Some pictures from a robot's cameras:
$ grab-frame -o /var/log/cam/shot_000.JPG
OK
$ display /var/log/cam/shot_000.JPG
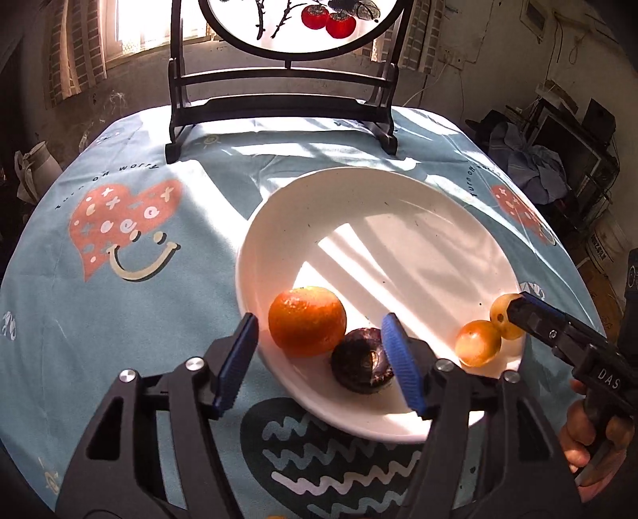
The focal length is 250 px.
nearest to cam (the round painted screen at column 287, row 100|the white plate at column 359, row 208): The white plate
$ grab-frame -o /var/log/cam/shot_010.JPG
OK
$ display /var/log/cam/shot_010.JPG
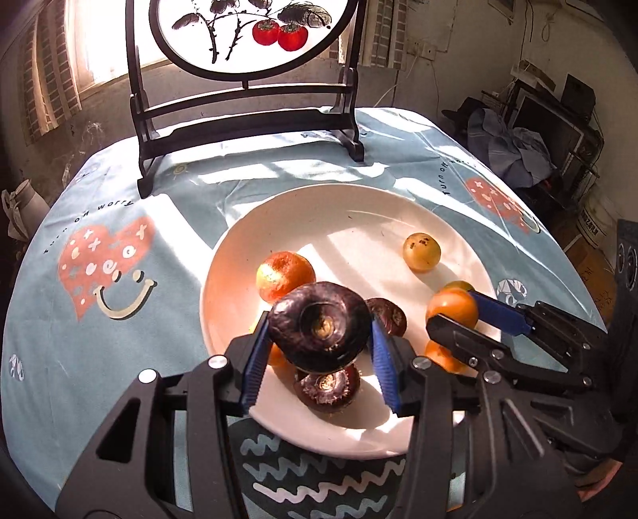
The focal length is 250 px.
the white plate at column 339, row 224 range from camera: 26.2 cm
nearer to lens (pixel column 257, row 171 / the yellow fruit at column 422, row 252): The yellow fruit at column 422, row 252
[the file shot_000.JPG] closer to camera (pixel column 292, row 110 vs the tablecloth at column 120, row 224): The tablecloth at column 120, row 224
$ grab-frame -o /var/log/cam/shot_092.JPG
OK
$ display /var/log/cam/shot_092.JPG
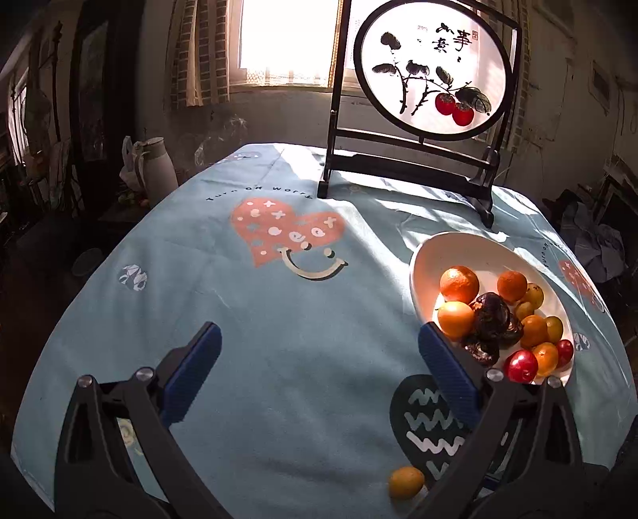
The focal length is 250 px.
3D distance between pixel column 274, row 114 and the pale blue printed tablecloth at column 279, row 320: 100.6 cm
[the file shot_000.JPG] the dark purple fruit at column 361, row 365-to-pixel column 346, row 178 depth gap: 11.8 cm
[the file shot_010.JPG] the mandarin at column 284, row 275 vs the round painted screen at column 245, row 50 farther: The round painted screen
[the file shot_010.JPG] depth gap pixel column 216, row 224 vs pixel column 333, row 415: 11.3 cm
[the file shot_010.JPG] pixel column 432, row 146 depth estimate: 42.1 cm
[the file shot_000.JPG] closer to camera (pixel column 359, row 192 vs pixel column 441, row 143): Pixel column 359, row 192
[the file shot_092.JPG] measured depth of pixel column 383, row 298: 25.3 cm
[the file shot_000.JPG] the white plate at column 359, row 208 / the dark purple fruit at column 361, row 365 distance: 16.5 cm
